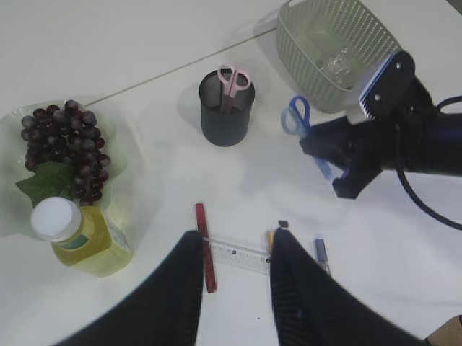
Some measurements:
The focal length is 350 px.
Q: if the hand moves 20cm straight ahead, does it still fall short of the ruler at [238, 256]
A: yes
